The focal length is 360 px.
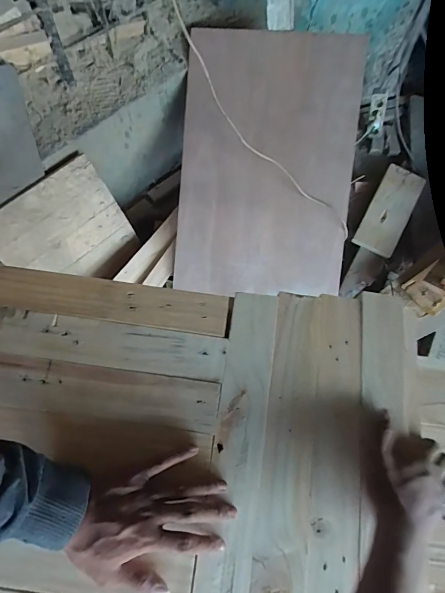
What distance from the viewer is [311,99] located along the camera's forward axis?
1161 millimetres

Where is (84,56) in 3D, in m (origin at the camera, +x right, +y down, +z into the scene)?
(-0.404, -0.703, 1.067)

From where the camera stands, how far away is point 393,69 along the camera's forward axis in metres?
1.50

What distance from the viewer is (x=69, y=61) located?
41.50 inches

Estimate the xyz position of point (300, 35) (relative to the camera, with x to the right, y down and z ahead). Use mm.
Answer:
(240, -802, 1123)

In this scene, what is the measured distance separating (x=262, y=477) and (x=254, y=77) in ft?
3.80

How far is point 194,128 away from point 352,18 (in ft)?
2.37

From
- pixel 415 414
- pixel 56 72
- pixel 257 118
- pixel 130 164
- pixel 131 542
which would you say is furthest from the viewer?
pixel 130 164

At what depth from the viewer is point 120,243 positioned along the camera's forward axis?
131.0 cm

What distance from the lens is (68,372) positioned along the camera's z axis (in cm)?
45.9

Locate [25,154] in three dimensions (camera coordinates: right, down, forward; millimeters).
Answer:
(-550, -395, 1016)

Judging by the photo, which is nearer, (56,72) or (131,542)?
(131,542)

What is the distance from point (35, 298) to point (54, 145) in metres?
0.78

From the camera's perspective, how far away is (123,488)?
1.273ft

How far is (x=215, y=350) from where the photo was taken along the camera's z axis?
1.563ft

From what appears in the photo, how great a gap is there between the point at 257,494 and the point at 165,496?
105 mm

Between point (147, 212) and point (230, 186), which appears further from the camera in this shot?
point (147, 212)

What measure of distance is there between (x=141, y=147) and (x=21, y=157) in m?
0.43

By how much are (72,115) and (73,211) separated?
0.28 m

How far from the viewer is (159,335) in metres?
0.48

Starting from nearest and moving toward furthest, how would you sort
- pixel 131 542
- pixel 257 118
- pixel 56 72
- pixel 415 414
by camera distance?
pixel 131 542 < pixel 415 414 < pixel 56 72 < pixel 257 118

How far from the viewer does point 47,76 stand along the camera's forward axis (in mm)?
1015

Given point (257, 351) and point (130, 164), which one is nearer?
point (257, 351)
